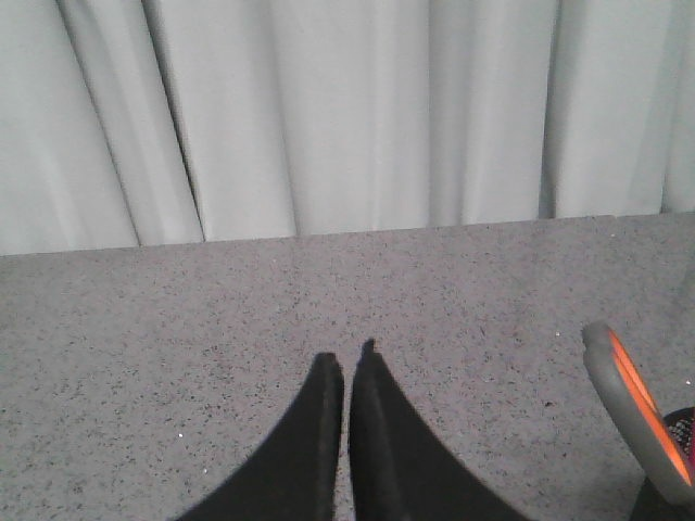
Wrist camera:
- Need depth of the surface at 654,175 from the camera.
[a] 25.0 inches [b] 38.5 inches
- [a] 25.0 inches
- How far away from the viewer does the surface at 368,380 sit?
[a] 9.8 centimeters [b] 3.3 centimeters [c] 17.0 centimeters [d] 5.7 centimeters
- [a] 9.8 centimeters
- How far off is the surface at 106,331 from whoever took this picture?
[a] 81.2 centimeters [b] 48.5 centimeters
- [b] 48.5 centimeters
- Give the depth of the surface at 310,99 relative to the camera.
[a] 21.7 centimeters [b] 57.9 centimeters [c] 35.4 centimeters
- [b] 57.9 centimeters
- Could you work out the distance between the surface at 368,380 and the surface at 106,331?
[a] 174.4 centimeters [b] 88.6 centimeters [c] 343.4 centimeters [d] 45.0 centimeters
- [d] 45.0 centimeters
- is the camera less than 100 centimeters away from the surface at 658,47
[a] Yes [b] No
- [a] Yes
